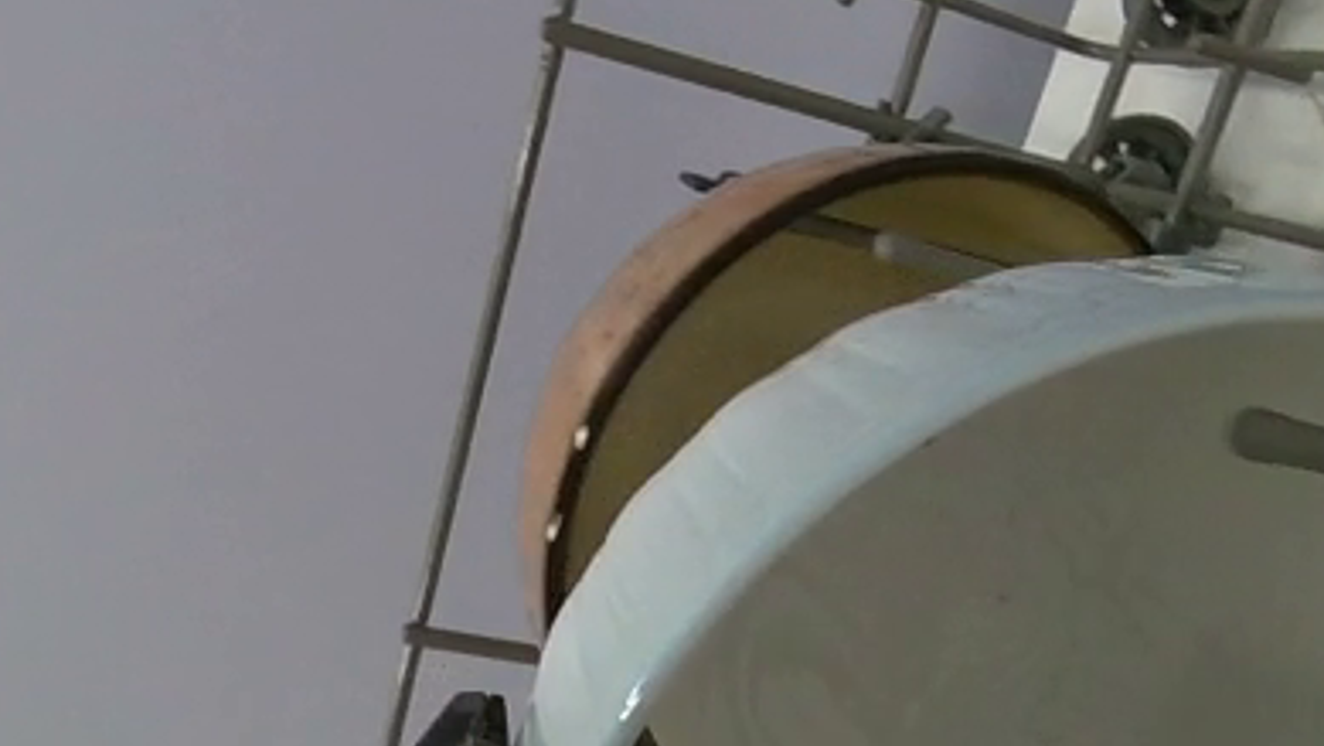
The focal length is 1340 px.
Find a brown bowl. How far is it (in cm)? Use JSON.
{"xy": [760, 267], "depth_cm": 21.2}
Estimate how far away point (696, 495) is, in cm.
11.4
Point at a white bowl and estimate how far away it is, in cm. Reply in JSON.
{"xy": [1026, 676], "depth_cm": 16.3}
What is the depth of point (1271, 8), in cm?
28.9
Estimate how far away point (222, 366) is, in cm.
43.8
